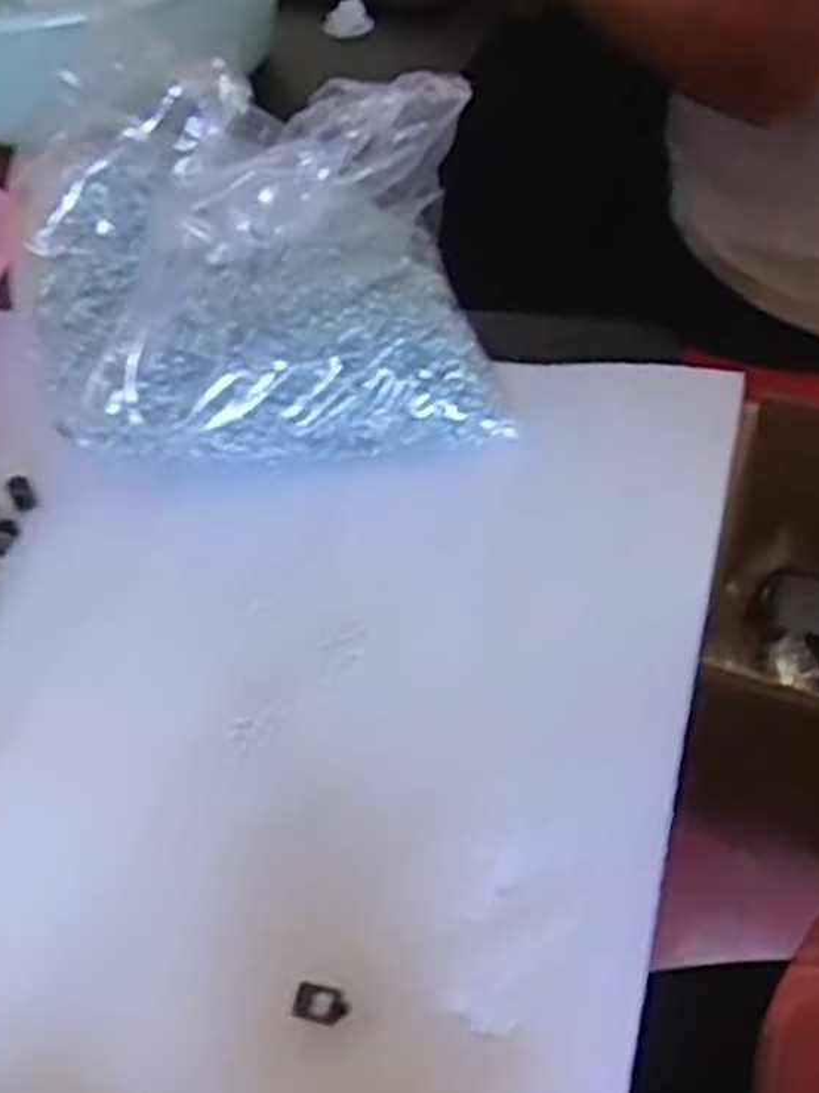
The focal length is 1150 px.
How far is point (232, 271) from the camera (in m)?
0.396
